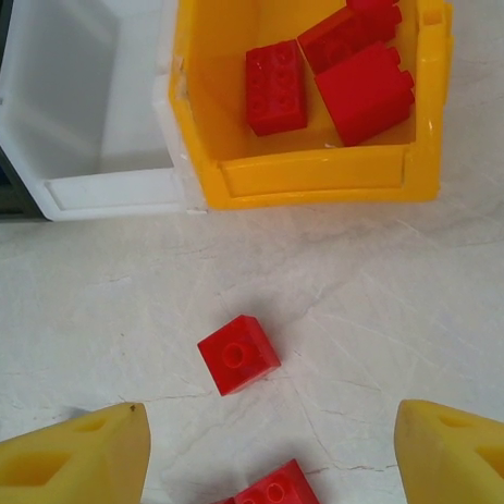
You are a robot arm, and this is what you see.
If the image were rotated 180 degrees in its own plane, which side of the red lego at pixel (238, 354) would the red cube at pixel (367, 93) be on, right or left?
left

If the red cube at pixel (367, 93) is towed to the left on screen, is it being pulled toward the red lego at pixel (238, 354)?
yes

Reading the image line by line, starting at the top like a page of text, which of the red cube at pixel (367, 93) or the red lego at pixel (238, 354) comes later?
the red lego

